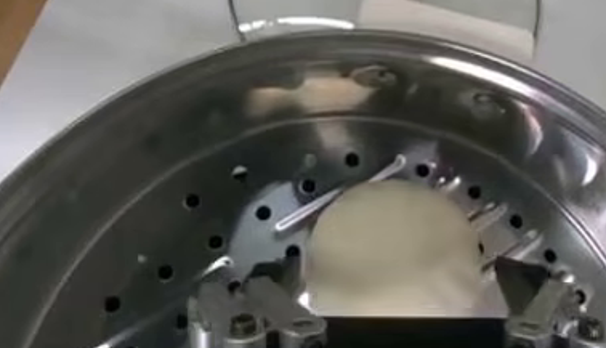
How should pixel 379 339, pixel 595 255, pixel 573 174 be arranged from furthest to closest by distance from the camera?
pixel 595 255
pixel 573 174
pixel 379 339

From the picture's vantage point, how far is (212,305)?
0.170 m

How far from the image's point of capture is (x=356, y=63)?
21.0 centimetres

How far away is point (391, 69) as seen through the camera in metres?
0.213

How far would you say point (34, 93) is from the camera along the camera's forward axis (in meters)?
0.439

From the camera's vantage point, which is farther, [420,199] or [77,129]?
[420,199]

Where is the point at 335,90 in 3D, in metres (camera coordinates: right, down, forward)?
(0.015, -0.037, 0.231)

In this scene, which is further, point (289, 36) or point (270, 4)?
point (270, 4)

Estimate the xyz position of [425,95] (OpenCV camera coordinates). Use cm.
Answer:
(5.4, -3.4, 22.7)

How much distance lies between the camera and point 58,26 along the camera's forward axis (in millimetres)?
458

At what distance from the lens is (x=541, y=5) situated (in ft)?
1.497

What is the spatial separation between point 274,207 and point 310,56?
7.8cm

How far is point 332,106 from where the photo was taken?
245mm

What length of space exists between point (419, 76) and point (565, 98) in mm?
58

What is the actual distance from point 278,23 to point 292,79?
0.260 m

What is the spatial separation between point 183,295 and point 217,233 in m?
0.030

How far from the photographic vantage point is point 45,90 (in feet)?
1.445

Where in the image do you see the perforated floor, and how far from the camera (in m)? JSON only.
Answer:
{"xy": [178, 279], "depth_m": 0.243}
